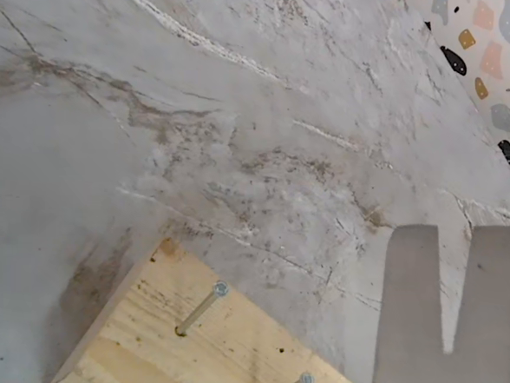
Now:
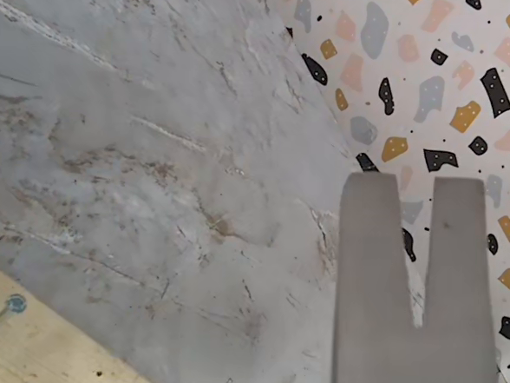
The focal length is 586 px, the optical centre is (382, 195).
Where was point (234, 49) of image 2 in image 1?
[378, 49]
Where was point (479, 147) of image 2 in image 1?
out of view
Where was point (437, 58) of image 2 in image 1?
out of view
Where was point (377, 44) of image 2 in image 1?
out of view
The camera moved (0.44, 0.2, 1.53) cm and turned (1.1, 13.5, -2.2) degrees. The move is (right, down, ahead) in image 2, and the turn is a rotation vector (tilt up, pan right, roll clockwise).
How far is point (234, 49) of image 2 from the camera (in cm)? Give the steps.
In image 1: (378, 49)
Lens distortion: small, but non-square pixels can throw off triangulation
Depth by eye ≈ 56.0 cm
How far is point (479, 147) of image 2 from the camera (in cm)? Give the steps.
In image 1: out of view, so can't triangulate
Depth by eye ≈ 72.7 cm
